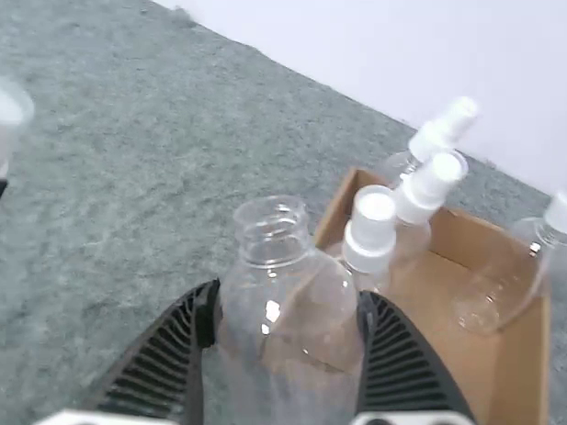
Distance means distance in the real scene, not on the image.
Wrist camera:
I'm wondering how far point x=80, y=369 is from point x=364, y=86. Answer in a sentence.
=> The real-world distance between point x=364, y=86 and point x=80, y=369 is approximately 14.6 in.
I'm wondering how far point x=112, y=305 is from point x=63, y=178. Answer in a sentence.
=> The real-world distance between point x=63, y=178 and point x=112, y=305 is approximately 4.6 in.
I'm wondering how far point x=86, y=107 is from point x=512, y=23. Answer in a sentence.
=> The real-world distance between point x=512, y=23 and point x=86, y=107 is approximately 14.6 in.
